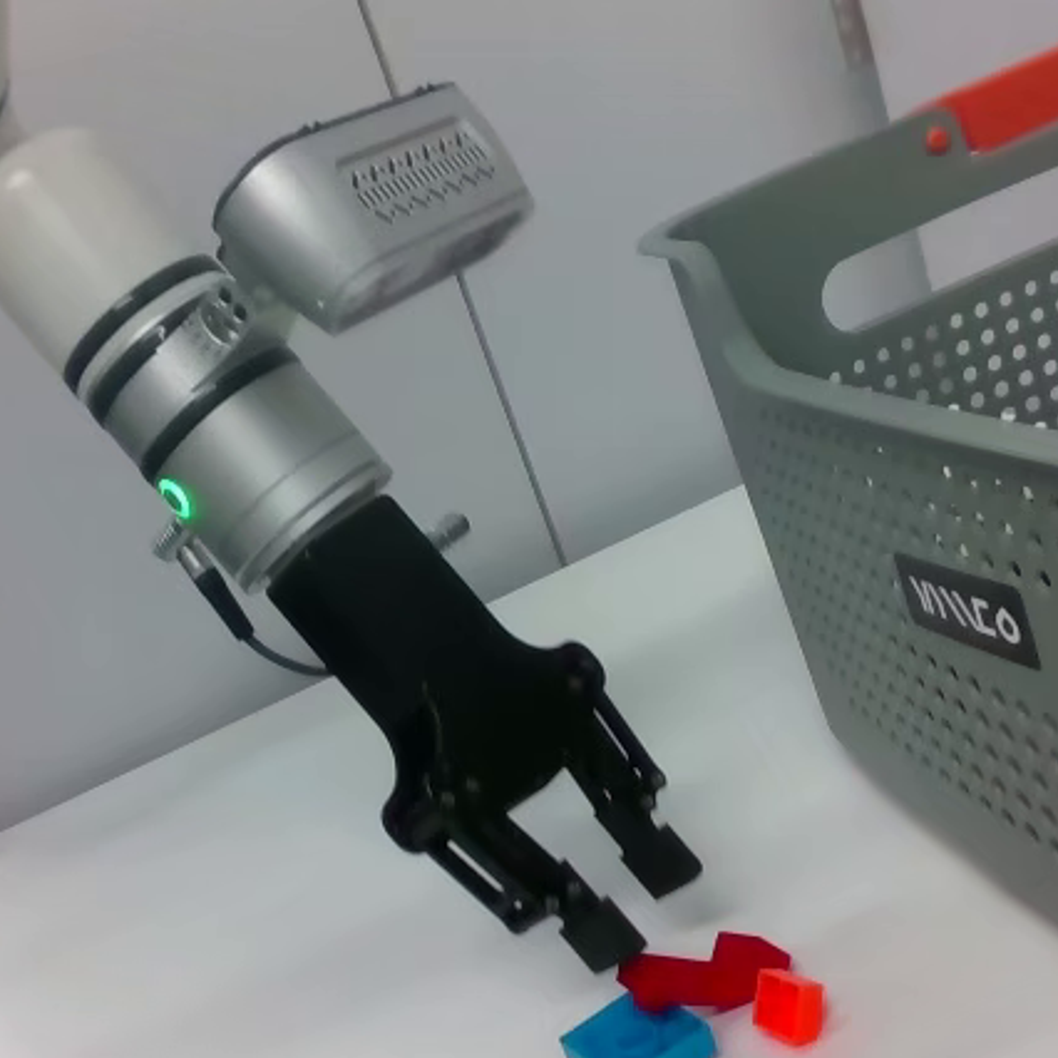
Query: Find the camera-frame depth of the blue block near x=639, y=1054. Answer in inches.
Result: Around 16.9 in.
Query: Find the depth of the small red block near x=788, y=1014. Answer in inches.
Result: Around 16.5 in.
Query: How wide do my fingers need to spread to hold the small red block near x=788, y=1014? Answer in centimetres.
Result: Around 1.9 cm.
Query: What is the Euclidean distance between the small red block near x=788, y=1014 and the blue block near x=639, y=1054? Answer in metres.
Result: Around 0.043 m.
